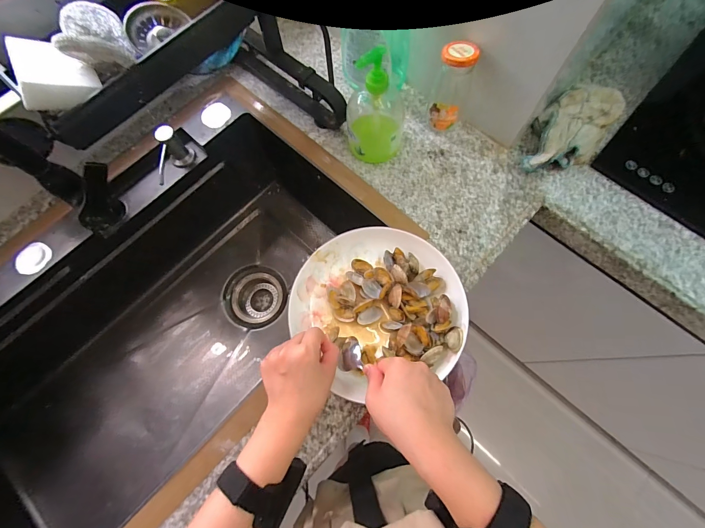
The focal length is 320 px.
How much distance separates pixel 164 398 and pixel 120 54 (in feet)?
1.856

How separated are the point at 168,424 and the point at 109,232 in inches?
14.17

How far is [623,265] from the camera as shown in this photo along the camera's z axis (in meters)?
0.465

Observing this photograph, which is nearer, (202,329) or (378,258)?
(378,258)

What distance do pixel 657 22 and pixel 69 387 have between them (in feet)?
4.277

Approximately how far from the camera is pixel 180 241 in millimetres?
661

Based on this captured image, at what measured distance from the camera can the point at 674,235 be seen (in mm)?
468

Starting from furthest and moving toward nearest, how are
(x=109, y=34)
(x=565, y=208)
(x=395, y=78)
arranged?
1. (x=395, y=78)
2. (x=565, y=208)
3. (x=109, y=34)

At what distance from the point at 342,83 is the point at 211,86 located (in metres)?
0.235

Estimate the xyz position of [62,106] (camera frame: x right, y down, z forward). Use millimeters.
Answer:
(-304, -165, 340)

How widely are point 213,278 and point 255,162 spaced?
0.256 m

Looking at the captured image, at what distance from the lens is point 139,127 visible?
0.554 metres

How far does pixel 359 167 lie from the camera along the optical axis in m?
0.519

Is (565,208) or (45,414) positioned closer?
(565,208)

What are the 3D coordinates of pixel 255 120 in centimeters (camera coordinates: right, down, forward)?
(-17.0, -25.3, 56.8)

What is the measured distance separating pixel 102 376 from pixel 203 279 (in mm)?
279

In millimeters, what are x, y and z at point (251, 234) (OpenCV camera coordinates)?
(-222, -64, 710)

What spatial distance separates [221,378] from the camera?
0.624m

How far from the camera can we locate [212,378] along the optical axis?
62.8cm

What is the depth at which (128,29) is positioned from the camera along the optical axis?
38.4 cm

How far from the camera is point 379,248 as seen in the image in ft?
1.509

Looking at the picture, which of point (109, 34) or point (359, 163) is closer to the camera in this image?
point (109, 34)

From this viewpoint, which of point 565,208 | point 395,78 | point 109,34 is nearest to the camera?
point 109,34
